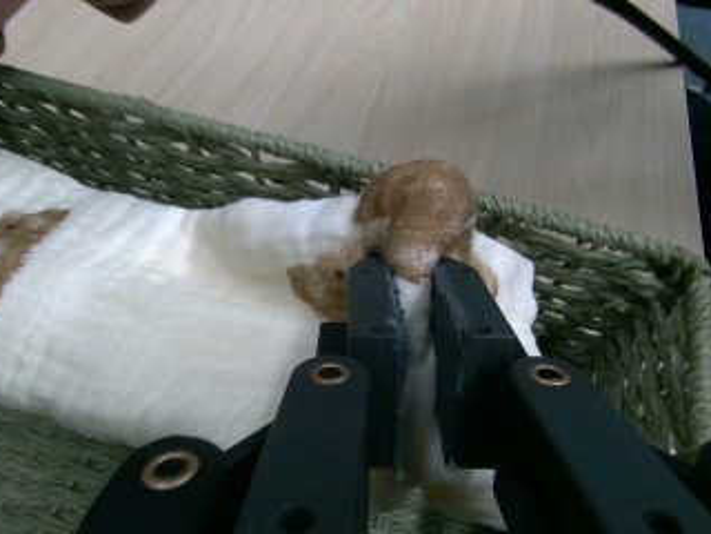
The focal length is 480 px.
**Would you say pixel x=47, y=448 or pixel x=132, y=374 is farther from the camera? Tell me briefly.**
The more distant is pixel x=47, y=448.

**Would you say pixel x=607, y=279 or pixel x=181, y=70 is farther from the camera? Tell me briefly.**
The more distant is pixel x=181, y=70.

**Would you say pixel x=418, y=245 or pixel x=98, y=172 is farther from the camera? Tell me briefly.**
The more distant is pixel x=98, y=172.

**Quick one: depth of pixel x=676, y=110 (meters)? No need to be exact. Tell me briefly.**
Approximately 0.35 metres.

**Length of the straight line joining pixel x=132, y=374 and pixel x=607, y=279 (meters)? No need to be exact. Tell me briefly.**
It's about 0.15 metres.

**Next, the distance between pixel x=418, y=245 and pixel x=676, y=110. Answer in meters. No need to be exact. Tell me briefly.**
About 0.35 metres, straight-line.

